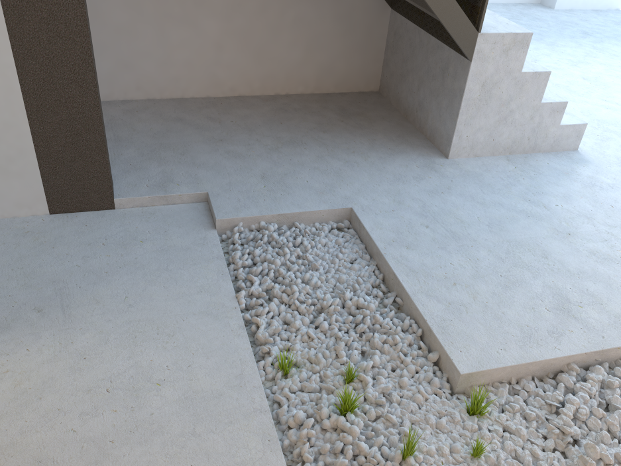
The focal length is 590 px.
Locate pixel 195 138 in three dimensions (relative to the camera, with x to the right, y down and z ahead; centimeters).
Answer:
(-69, -57, 359)

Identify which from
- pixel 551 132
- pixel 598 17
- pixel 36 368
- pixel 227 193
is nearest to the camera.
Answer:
pixel 36 368

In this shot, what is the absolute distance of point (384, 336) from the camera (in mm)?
2310

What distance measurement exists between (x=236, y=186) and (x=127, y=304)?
3.29ft

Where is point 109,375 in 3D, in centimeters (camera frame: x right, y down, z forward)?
(-72, 51, 205)

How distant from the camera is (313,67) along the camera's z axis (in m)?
4.28

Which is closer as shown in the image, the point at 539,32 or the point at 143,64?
the point at 143,64

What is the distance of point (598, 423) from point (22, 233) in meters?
2.57

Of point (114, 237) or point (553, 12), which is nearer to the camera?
point (114, 237)

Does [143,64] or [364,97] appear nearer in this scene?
[143,64]

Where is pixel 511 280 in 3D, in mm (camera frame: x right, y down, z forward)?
(899, 214, 2617)

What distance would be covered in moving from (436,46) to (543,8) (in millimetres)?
4509

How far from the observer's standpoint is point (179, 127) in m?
3.71

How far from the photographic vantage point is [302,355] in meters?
2.24

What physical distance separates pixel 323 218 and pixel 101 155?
1124 mm

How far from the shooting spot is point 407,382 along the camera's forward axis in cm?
214

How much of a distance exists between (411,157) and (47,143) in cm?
203

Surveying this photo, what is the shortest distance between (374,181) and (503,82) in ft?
3.10

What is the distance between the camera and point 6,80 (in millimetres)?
2517

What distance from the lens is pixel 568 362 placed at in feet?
7.41

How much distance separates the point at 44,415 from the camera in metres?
1.88

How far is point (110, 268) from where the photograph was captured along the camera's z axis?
8.43 ft

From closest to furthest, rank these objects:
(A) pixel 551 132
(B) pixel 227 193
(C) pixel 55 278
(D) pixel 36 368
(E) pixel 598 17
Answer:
(D) pixel 36 368
(C) pixel 55 278
(B) pixel 227 193
(A) pixel 551 132
(E) pixel 598 17
